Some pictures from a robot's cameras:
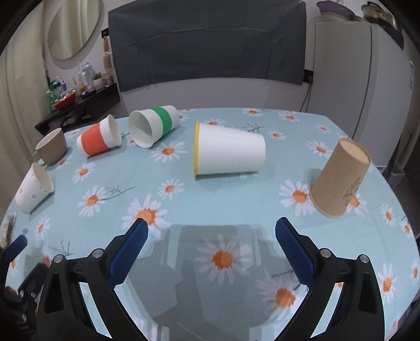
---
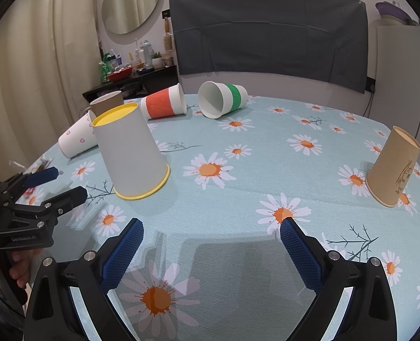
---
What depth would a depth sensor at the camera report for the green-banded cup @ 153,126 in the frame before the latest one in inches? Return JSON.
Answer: {"estimate_in": 10.2}
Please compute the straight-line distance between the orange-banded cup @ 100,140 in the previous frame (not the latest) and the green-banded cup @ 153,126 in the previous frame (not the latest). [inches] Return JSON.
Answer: {"estimate_in": 4.7}
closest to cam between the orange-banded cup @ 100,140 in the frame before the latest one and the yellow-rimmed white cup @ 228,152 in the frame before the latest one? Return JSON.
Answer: {"estimate": "yellow-rimmed white cup"}
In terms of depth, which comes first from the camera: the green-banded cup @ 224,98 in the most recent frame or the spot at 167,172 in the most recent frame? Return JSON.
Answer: {"estimate": "spot at 167,172 in the most recent frame"}
